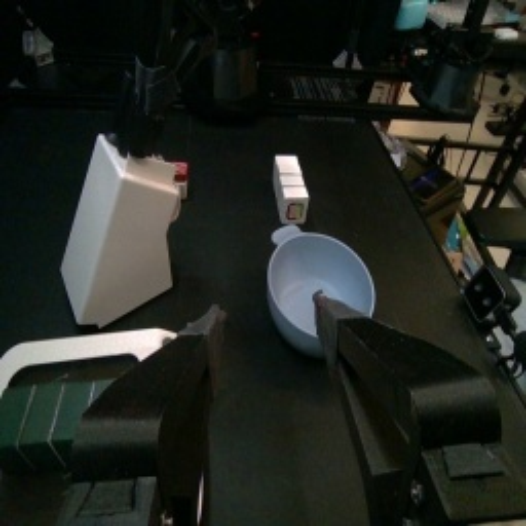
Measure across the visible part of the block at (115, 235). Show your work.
True size ≈ 10.8 cm
Endpoints: (72, 224), (167, 250)
Apparent size = √((167 − 72)² + (250 − 224)²) = 98 px
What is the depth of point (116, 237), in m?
0.33
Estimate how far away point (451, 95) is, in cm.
67.1
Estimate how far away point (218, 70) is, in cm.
62.4
